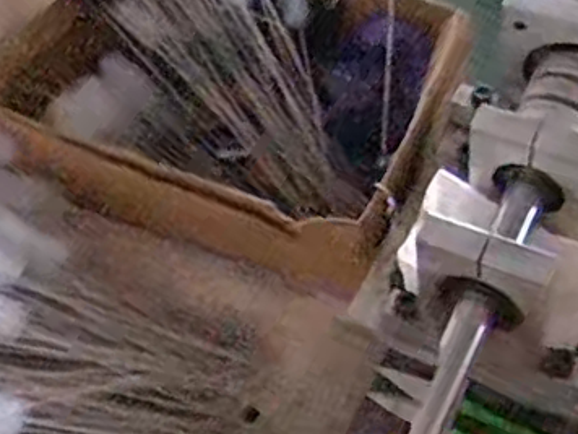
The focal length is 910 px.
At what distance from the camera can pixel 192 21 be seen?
616mm

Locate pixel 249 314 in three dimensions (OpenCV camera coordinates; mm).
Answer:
(-25, 62, 596)

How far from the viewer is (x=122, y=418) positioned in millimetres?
501

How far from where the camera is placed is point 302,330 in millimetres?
580

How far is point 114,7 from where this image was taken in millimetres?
623

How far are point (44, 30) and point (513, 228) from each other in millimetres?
357

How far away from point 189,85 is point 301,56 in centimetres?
7.8

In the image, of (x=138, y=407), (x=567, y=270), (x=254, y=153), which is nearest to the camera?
(x=567, y=270)

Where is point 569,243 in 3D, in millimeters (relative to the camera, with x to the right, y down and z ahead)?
(138, 13, 442)

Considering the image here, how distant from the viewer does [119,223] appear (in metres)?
0.613

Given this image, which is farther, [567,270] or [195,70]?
[195,70]

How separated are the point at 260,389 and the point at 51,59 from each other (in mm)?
267

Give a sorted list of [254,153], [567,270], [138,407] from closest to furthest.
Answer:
[567,270], [138,407], [254,153]

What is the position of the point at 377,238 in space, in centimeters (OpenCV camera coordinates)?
(4.9, 1.1, 50.0)

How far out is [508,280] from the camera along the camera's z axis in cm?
38.4

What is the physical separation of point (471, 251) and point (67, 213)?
0.312 meters

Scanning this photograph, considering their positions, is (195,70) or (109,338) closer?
(109,338)

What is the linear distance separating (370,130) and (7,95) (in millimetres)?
250

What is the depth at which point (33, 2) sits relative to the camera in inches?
25.43

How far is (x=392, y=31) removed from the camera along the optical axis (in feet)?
1.924

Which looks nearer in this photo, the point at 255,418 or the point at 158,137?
the point at 255,418

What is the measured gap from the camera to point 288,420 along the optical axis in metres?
0.548
